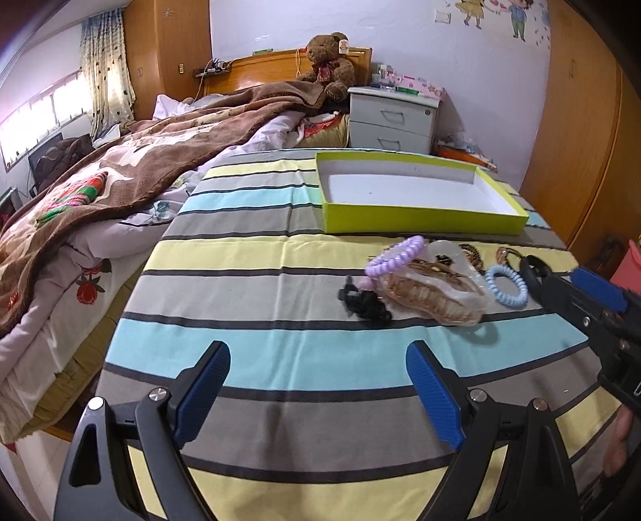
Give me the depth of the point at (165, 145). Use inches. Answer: 24.3
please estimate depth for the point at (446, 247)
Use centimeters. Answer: 16.9
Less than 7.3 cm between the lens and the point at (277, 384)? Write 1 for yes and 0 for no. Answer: 0
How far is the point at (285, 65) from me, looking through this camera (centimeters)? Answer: 120.5
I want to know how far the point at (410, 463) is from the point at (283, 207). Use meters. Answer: 0.267
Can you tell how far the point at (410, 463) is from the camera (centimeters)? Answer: 10.3
